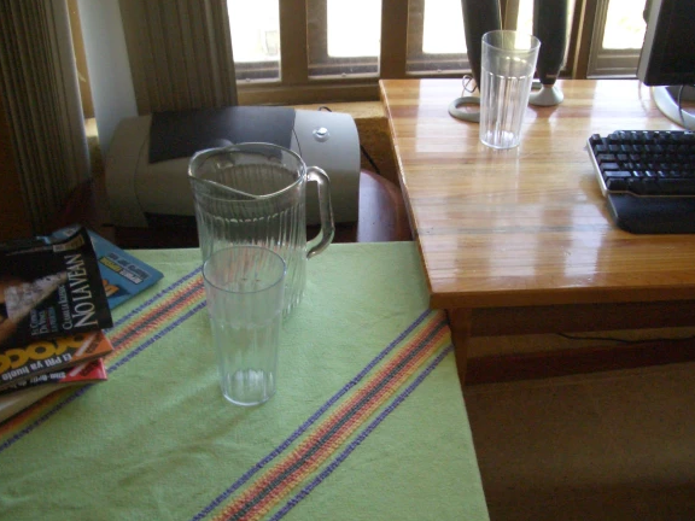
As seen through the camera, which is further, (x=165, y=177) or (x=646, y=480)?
(x=646, y=480)

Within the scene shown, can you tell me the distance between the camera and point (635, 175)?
3.33 feet

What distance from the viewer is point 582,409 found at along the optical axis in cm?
165

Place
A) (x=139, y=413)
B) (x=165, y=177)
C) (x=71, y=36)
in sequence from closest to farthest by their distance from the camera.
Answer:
(x=139, y=413) < (x=165, y=177) < (x=71, y=36)

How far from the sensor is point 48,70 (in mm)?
1337

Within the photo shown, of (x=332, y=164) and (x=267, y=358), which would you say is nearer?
(x=267, y=358)

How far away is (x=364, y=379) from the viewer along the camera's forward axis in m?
0.76

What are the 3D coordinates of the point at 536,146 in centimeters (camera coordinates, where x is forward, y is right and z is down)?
(119, 30, -18)

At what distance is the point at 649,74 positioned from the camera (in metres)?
1.19

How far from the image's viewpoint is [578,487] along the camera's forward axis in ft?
4.83

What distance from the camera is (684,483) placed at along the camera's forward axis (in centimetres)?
148

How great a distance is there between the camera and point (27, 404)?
720 mm

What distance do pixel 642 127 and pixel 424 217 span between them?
0.51 metres

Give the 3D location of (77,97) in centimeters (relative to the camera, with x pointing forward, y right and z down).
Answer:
(143, -51, -31)

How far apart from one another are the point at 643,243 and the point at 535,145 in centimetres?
32

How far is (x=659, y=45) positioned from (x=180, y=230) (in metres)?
0.82

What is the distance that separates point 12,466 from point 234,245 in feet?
0.99

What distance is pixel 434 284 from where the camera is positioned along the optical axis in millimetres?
842

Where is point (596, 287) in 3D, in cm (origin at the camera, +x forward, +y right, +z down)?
(84, 28, 3)

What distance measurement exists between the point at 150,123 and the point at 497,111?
607 millimetres

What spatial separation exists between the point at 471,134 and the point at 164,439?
766mm

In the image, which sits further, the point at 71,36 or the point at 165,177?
the point at 71,36

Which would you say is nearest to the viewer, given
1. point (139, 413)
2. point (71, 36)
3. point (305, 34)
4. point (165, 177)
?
point (139, 413)
